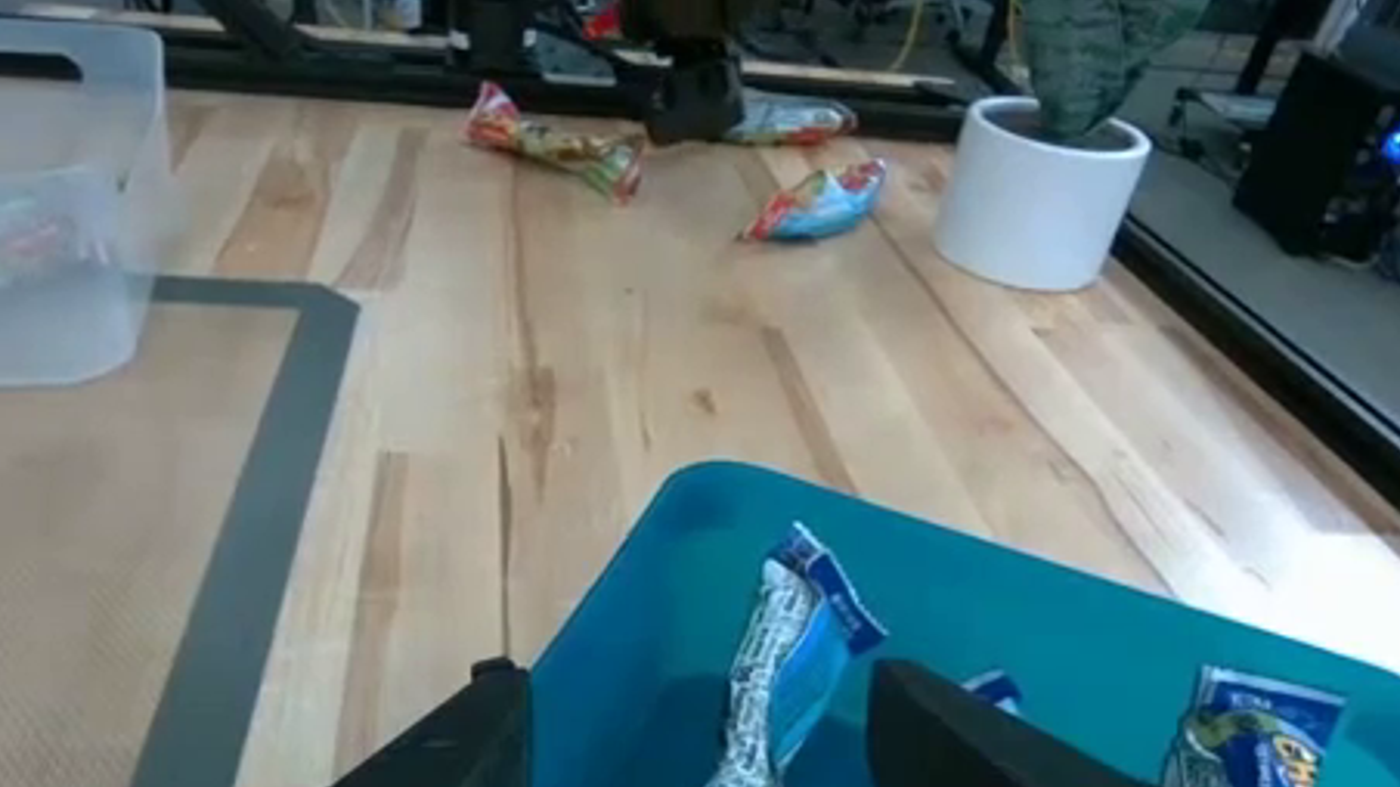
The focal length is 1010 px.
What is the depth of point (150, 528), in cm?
31.9
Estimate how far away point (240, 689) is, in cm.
27.2
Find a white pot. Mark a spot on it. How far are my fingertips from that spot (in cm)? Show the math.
Where the fingertips would meet: at (721, 717), depth: about 10.9 cm
White pot: at (1036, 202), depth: about 51.3 cm
Ahead = object depth - fingertip depth = 51.3 - 10.9 = 40.4 cm
Right of the fingertips: about 20.0 cm
Down from the fingertips: about -19.3 cm
Distance = sqrt(ahead^2 + right^2 + down^2) = sqrt(40.4^2 + 20.0^2 + (-19.3)^2) = 49.0 cm
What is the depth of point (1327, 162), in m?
2.994
